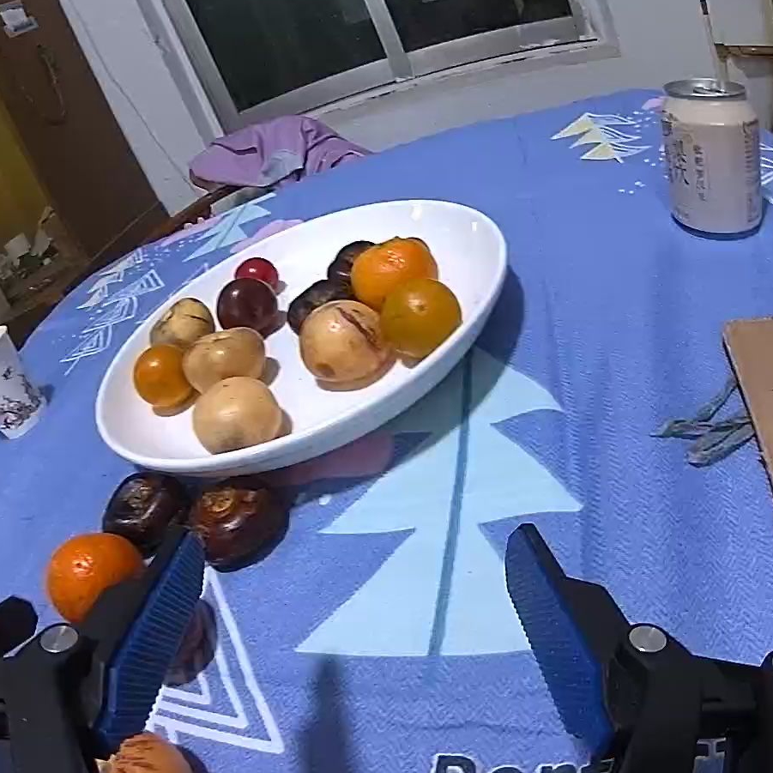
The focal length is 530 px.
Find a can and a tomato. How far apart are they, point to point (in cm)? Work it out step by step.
Can: pixel (708, 116), depth ≈ 21.4 cm
Tomato: pixel (422, 313), depth ≈ 23.4 cm
Gap in the image plane ≈ 20.3 cm
Depth gap = 23.4 - 21.4 = 2.0 cm
Total distance = √(gap in the image plane² + depth gap²) = √(20.3² + 2.0²) = 20.4 cm
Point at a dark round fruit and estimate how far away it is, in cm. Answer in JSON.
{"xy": [246, 302], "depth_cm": 32.0}
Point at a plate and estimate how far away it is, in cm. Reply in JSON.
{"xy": [465, 239], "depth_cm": 30.6}
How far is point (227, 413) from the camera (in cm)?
23.2
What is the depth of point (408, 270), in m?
0.267
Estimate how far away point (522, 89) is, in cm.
115.9
